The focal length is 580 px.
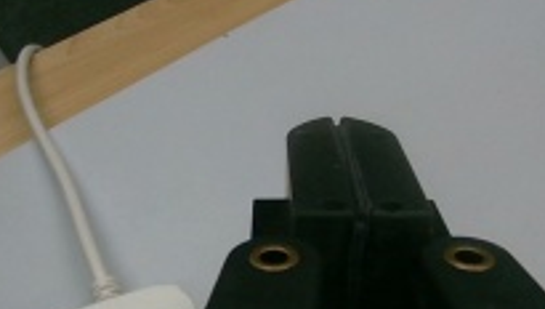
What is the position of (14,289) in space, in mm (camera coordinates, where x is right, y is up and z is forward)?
(-120, -63, 269)

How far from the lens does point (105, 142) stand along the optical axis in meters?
0.336

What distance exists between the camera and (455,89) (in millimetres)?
361

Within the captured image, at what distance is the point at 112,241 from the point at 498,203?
0.656 feet

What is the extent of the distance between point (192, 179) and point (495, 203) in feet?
0.533

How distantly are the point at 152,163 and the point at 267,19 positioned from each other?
14.9 cm

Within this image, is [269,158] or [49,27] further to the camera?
[49,27]

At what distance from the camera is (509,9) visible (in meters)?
0.417

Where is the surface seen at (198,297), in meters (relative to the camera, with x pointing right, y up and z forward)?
(-0.035, -0.067, 0.268)

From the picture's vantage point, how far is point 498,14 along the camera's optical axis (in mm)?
413

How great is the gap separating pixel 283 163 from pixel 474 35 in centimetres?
17.5

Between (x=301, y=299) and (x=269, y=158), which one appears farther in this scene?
(x=269, y=158)

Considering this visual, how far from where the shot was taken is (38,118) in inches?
13.52

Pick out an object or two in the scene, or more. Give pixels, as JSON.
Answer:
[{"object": "cord", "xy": [59, 174]}]

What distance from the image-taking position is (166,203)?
305mm

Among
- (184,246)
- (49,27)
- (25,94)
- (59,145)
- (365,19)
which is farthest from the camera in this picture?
(49,27)

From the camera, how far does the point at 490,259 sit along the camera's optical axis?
0.075 meters

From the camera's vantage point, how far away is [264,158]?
32.5cm
